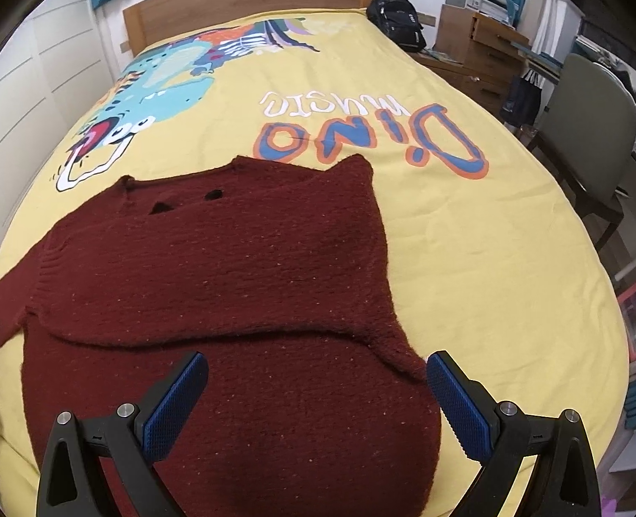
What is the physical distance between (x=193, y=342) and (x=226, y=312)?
0.128 ft

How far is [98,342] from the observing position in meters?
0.184

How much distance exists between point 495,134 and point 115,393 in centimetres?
70.9

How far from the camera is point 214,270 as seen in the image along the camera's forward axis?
8.75 inches

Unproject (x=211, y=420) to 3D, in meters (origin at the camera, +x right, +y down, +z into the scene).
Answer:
(-0.081, 0.120, 0.159)

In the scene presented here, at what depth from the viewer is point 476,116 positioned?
445 millimetres

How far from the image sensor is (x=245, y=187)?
0.275m

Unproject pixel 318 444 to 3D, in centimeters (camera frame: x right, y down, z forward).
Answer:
(0.0, 13.1, 15.2)

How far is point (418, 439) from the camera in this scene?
15.0cm

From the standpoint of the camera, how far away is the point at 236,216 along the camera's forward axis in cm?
25.1

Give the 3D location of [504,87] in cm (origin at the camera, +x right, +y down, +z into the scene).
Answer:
(120.2, -115.6, 111.2)

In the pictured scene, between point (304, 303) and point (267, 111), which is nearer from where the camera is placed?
point (304, 303)

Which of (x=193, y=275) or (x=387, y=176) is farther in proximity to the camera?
(x=387, y=176)

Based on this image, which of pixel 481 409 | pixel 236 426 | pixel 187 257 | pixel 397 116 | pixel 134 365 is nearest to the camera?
pixel 481 409

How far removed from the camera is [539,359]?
0.178 metres

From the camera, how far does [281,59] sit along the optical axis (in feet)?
2.038

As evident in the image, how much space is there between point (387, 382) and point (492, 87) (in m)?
1.878

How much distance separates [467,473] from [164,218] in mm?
388

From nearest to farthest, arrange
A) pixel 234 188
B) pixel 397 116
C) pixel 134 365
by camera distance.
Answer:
pixel 134 365 < pixel 234 188 < pixel 397 116

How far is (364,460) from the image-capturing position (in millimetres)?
145

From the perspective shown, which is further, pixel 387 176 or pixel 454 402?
pixel 387 176

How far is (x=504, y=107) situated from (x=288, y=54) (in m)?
1.319

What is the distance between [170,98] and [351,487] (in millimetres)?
802
